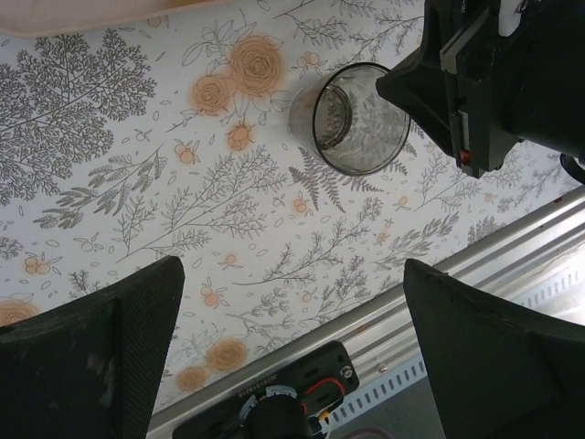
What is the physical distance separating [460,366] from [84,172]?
27.5cm

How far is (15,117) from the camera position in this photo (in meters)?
0.24

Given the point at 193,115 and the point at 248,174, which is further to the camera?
the point at 248,174

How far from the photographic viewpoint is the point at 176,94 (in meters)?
0.27

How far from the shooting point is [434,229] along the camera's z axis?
37.9 cm

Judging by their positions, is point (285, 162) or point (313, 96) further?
point (285, 162)

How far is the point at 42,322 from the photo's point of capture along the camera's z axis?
0.08 metres

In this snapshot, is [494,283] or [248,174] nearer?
[248,174]

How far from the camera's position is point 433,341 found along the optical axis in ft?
0.38

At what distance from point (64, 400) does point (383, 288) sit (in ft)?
1.13

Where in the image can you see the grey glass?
(352, 128)

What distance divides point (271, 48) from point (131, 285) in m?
0.23

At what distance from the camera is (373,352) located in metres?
0.41

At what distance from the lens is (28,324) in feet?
0.26

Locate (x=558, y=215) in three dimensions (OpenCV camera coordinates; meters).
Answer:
(0.325, -0.006, 0.427)

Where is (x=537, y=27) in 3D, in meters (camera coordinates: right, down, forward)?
(0.093, -0.072, 0.133)

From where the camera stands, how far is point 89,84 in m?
0.25

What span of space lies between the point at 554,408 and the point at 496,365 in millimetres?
17
